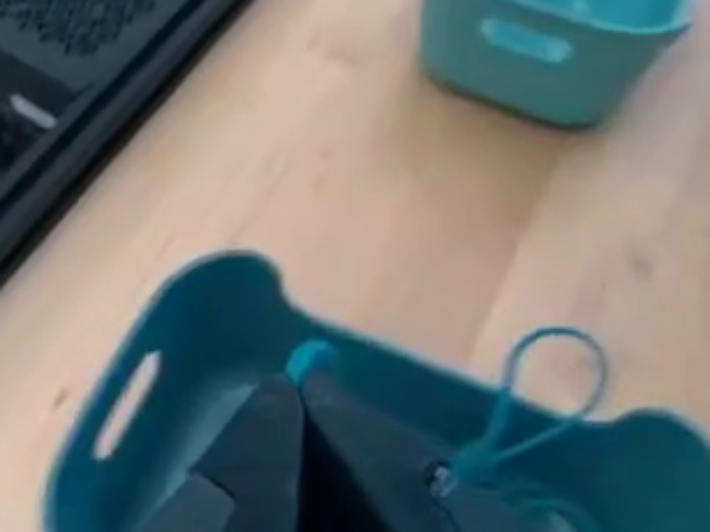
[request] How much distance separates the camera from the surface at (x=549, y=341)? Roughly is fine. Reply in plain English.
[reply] Roughly 0.28 m.
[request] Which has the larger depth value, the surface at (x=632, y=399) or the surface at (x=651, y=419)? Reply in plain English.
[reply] The surface at (x=632, y=399) is the more distant one.
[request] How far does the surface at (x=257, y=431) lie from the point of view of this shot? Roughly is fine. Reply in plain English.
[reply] Around 0.08 m.
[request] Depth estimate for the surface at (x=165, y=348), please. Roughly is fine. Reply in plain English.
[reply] Its depth is about 0.21 m.
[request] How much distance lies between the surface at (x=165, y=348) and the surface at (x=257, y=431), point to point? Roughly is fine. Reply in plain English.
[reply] About 0.13 m.
